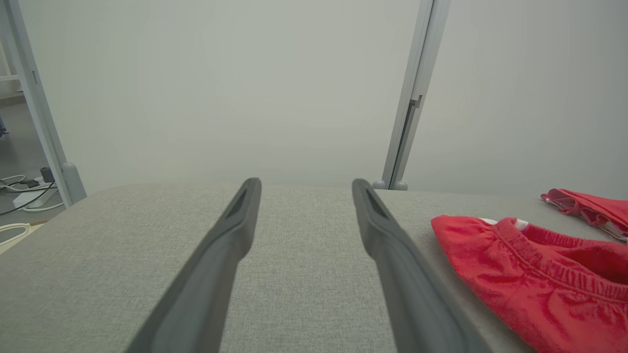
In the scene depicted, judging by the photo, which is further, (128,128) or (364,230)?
(128,128)

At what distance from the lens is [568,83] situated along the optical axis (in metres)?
0.630

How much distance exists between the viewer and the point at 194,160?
73.3 cm

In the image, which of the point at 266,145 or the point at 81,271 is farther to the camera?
the point at 266,145

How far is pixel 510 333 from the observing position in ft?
0.676

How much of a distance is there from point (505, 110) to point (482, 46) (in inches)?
7.76

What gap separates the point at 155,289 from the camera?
0.744ft

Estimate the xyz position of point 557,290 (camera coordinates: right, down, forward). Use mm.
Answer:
(212, 106, 198)

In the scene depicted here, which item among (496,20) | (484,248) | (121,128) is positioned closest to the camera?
(484,248)

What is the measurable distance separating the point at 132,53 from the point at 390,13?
2.144 ft

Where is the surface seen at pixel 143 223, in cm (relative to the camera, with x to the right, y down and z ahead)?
(-22.9, 7.3, 32.1)

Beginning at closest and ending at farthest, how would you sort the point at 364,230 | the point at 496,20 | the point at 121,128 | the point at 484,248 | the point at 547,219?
1. the point at 364,230
2. the point at 484,248
3. the point at 547,219
4. the point at 496,20
5. the point at 121,128

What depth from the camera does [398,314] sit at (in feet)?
0.206

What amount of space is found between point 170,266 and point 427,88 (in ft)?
2.237

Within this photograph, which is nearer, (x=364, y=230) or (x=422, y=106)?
(x=364, y=230)

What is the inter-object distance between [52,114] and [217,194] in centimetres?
69.8

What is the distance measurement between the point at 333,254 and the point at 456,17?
637mm

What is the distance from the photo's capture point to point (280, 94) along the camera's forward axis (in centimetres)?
64.8

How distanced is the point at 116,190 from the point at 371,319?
46.1 cm

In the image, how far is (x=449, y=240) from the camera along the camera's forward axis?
254 mm

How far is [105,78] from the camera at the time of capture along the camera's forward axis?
2.066 ft

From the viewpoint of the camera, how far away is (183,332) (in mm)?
50

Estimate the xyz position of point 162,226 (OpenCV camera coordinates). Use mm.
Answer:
(-200, 75, 315)
